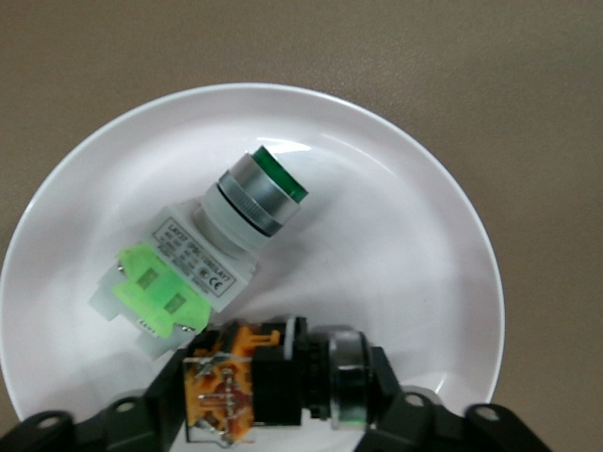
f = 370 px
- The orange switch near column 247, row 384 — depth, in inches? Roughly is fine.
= 5
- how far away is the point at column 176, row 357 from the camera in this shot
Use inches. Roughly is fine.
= 6
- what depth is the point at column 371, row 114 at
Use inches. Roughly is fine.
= 5
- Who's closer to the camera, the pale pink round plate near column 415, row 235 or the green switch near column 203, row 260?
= green switch
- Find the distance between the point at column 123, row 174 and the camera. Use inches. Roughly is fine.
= 5
